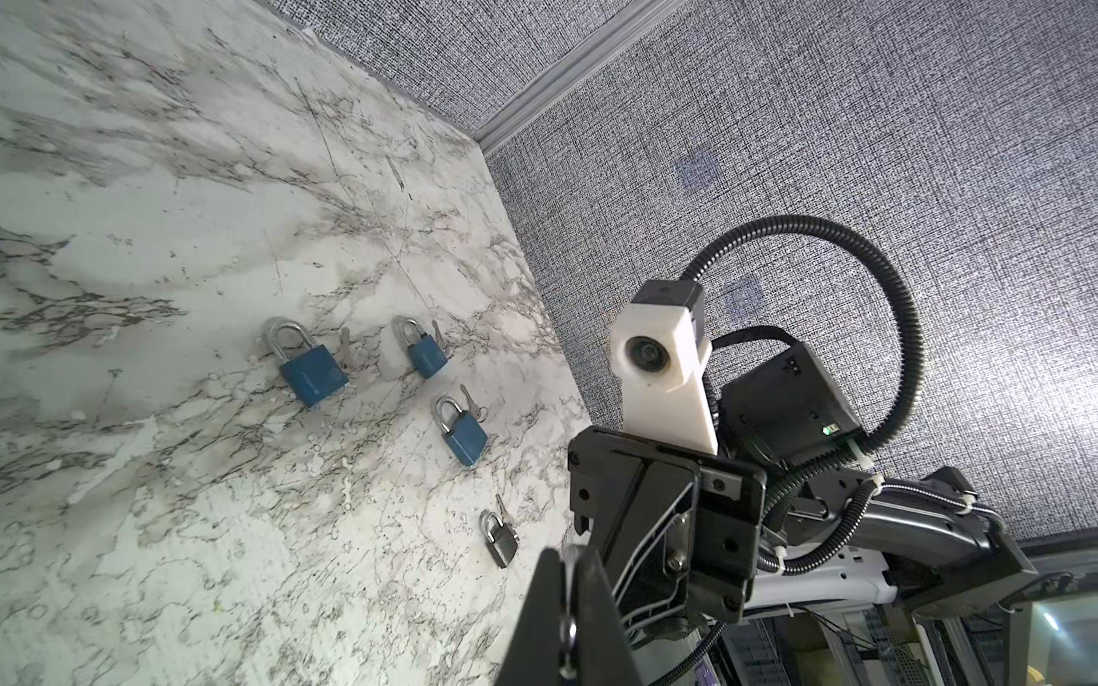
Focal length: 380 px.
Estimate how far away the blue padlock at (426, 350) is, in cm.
40.6
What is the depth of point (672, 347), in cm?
15.9
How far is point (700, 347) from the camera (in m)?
0.188
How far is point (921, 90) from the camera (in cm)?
57.7
